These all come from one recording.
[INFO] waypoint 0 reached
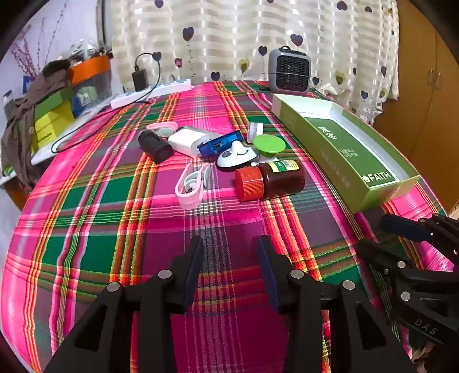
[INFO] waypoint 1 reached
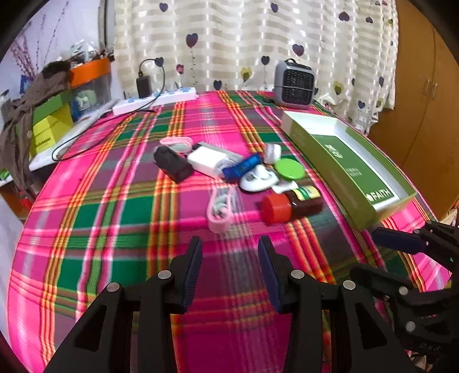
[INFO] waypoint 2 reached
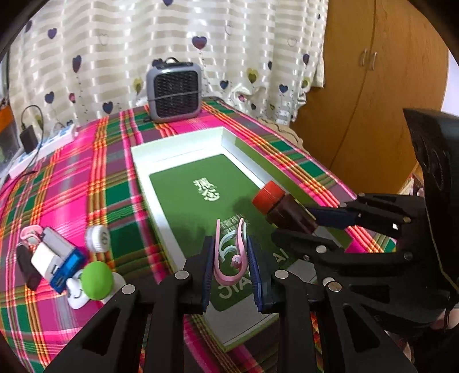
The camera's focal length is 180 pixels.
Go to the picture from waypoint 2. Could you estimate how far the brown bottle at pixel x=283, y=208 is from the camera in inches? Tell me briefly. Close to 5.3 inches.
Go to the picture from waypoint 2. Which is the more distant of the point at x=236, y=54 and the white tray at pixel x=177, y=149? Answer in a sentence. I'd go with the point at x=236, y=54.
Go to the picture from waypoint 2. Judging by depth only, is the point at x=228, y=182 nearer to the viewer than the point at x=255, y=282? Nope
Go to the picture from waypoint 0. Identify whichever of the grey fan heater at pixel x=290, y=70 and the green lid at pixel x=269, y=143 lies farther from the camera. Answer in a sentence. The grey fan heater, it's more distant.
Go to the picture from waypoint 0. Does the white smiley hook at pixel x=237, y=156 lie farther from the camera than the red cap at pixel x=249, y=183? Yep
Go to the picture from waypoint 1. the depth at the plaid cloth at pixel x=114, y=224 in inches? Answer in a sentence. It's about 6.2 inches away.
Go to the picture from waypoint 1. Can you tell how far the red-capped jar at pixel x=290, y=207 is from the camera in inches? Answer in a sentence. It's about 5.8 inches away.
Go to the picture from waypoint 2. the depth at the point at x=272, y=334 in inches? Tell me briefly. 4.3 inches from the camera.
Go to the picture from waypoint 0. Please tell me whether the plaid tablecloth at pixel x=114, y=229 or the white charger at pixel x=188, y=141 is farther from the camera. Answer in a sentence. The more distant is the white charger.
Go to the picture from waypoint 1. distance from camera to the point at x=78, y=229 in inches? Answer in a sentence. The camera is 5.8 inches from the point at x=78, y=229.
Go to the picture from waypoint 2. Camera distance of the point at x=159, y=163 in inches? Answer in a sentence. I'd estimate 9.3 inches.
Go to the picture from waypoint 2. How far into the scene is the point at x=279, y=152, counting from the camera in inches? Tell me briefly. Approximately 11.6 inches.
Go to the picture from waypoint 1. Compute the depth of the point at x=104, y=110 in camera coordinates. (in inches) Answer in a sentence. That's 19.5 inches.
